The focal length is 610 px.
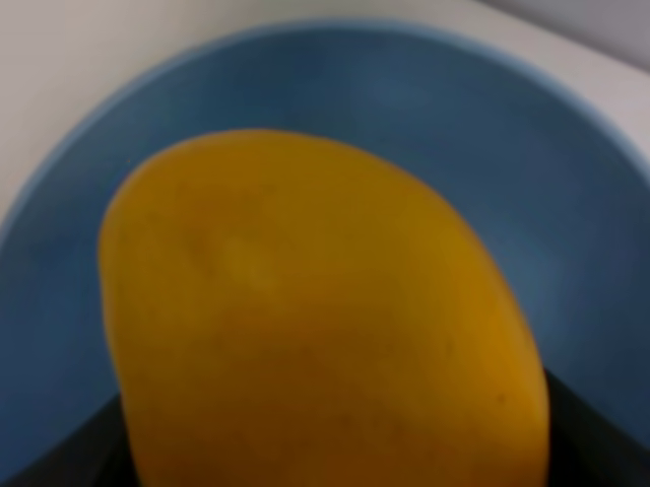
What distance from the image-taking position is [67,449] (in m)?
0.085

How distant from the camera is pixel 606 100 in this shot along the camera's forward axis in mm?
233

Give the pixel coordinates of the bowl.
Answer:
[486, 152]

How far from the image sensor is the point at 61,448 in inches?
3.31

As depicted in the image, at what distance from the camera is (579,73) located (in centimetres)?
23.5

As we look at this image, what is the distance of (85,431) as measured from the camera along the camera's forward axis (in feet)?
0.298

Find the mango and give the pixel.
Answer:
(314, 324)

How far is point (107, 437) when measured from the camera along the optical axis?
99 mm

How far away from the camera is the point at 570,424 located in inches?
4.07

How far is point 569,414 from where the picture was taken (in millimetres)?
104
